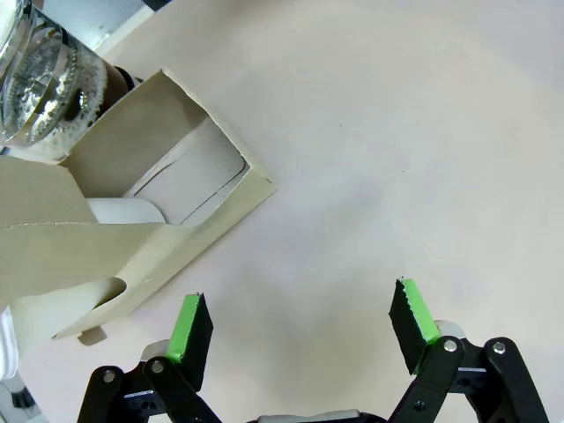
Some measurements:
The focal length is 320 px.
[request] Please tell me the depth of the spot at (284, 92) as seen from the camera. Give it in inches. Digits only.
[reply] 9.6
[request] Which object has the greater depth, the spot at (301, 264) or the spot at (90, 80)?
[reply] spot at (301, 264)
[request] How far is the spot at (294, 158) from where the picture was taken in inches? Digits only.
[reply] 9.5
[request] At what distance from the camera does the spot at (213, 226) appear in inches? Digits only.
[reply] 8.4
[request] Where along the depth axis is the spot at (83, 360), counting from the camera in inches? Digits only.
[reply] 10.2
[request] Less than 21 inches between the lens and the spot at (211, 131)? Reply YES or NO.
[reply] YES
